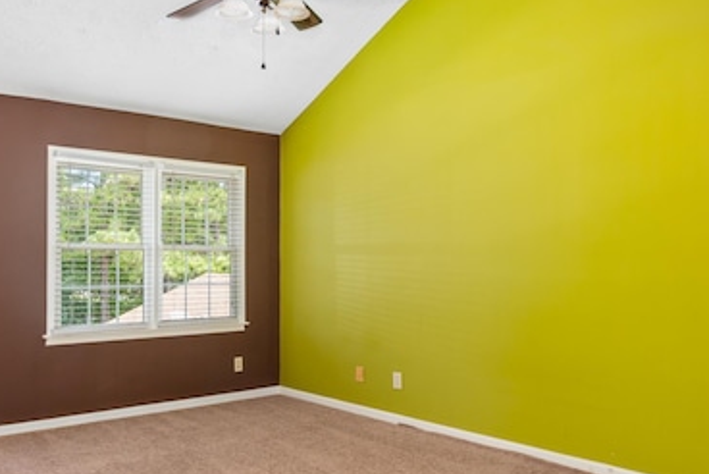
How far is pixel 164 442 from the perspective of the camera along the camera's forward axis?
397 centimetres

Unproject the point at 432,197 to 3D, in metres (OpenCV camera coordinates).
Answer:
(0.52, -0.26, 4.50)

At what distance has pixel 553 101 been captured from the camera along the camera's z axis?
3.90 m

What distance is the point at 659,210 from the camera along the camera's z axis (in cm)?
342

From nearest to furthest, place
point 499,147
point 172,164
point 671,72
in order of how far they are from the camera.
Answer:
point 671,72 < point 499,147 < point 172,164

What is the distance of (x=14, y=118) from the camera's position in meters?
4.26

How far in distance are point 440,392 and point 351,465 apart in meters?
1.01

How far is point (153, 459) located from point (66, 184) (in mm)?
2172

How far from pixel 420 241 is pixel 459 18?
1489mm

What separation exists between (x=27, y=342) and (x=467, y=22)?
3707mm

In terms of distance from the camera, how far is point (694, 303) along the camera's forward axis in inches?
129

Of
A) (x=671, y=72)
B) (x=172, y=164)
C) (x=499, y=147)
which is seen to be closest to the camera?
(x=671, y=72)

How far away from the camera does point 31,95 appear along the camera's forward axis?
4336 mm

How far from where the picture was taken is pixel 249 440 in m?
4.08

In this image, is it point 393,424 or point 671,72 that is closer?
point 671,72

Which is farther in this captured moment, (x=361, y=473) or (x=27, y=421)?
(x=27, y=421)

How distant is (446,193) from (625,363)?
5.13 feet

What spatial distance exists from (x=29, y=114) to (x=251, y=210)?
6.56 ft

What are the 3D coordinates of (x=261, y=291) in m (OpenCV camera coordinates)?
(-0.86, 0.50, 5.65)

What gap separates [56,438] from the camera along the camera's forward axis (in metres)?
3.99

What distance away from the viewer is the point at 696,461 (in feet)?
10.6

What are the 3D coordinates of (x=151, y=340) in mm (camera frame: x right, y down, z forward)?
(-1639, 828, 4875)

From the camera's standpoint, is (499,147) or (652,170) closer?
(652,170)
